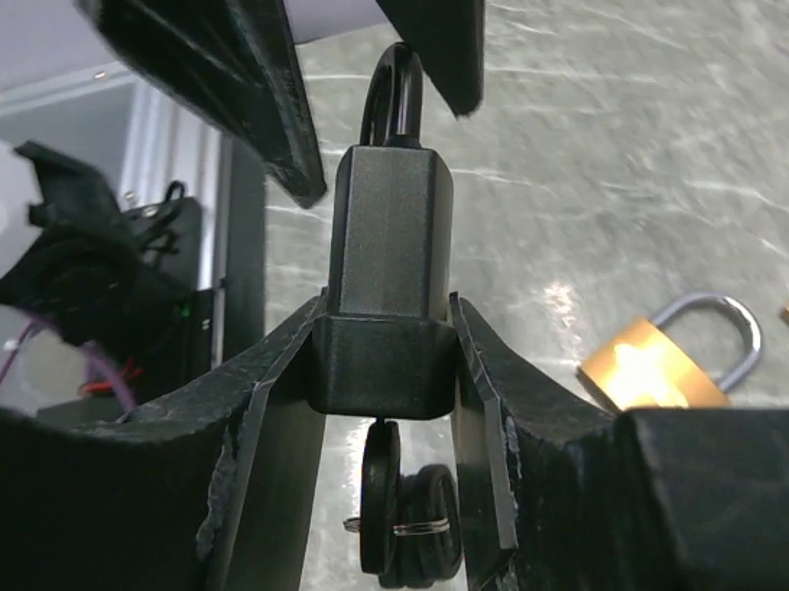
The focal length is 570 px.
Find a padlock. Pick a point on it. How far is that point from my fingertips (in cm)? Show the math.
Where the fingertips would meet: pixel (388, 311), depth ~ 14.9 cm
Padlock: pixel (640, 370), depth ~ 32.0 cm
Forward = object depth - fingertip depth = 32.0 - 14.9 = 17.1 cm
Right of the fingertips ~ 13.6 cm
Down from the fingertips ~ 5.5 cm
Straight-line distance = sqrt(forward**2 + right**2 + down**2) = sqrt(17.1**2 + 13.6**2 + 5.5**2) = 22.5 cm
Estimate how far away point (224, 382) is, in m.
0.089
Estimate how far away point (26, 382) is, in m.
0.410
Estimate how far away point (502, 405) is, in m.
0.078
